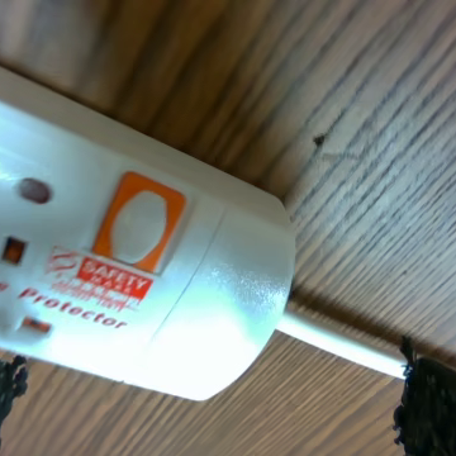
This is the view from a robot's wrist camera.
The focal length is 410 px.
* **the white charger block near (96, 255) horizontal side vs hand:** left
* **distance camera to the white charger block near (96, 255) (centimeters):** 9
